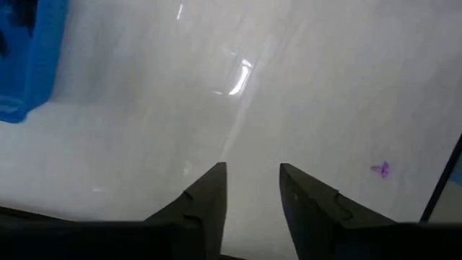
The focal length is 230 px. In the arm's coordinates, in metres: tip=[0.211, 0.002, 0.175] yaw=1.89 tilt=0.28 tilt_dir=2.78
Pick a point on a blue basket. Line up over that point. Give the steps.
Blue basket: at (29, 63)
Spot straight below the gripper: (215, 128)
Error right in the image ≈ -0.160 m
Error up in the image ≈ 0.064 m
Image right, in the arm's axes = (cos(yaw), sin(yaw)) = (cos(1.89), sin(1.89)) = (-0.314, 0.949)
Image up, in the arm's axes = (-sin(yaw), cos(yaw)) = (-0.949, -0.314)
Move = error right × image right + error up × image up = -0.160 × (-0.314, 0.949) + 0.064 × (-0.949, -0.314) = (-0.010, -0.172) m
New position = tip + move = (0.211, 0.002) + (-0.010, -0.172) = (0.201, -0.170) m
Distance to move = √((-0.010)² + (-0.172)²) = 0.172 m
Lined up before moving (within 0.02 m)? 0.172 ≥ 0.02, so no
